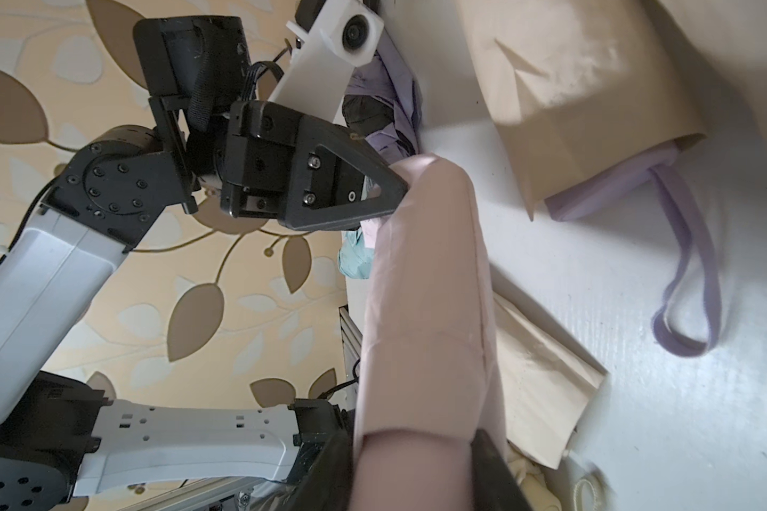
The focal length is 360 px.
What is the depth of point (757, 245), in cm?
11.9
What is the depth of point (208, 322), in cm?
69.9
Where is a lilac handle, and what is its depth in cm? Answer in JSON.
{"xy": [683, 213], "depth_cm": 12.8}
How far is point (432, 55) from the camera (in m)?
0.269
